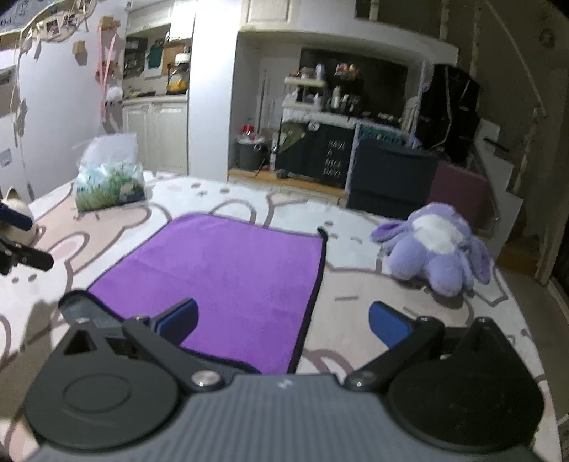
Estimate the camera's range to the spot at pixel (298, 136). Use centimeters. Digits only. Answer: 201.4
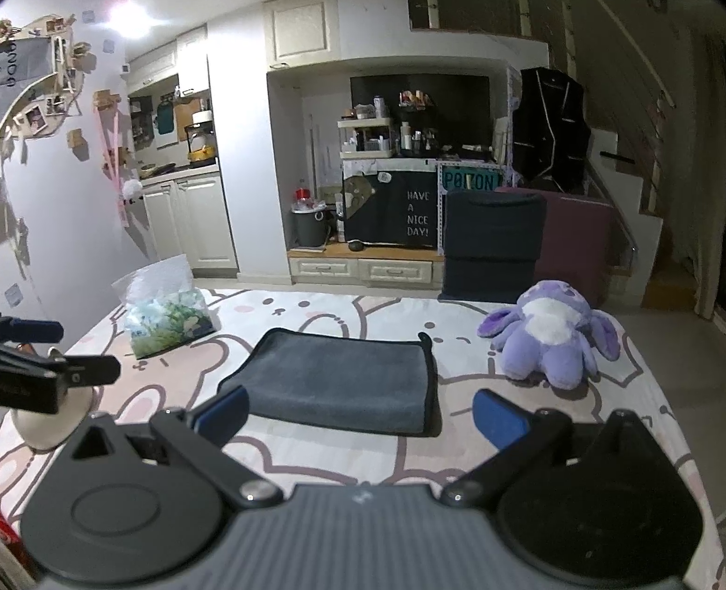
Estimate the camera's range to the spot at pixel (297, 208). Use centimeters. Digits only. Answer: 229.6
